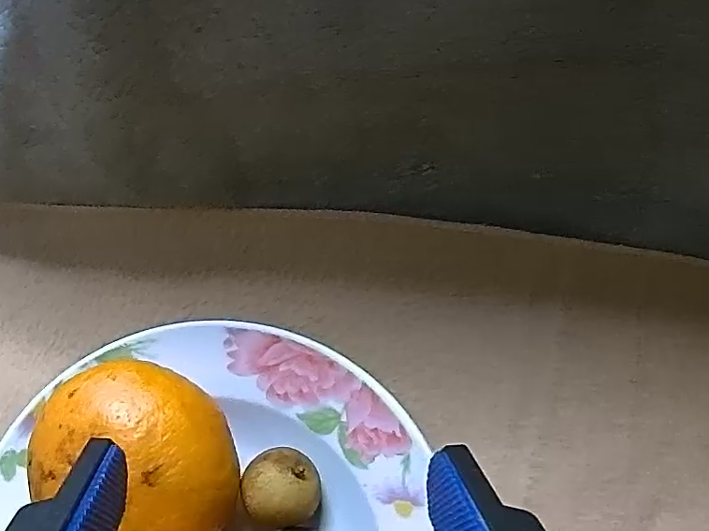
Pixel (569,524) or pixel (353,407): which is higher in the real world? pixel (353,407)
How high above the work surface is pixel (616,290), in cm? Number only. 0.0
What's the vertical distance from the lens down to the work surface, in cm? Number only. 20.2
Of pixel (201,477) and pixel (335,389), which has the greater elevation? pixel (201,477)
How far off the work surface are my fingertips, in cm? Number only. 7.6
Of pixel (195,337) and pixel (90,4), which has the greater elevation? pixel (90,4)
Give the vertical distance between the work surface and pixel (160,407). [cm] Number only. 5.7
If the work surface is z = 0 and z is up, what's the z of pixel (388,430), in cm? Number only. 2.6
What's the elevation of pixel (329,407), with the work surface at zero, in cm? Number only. 2.0
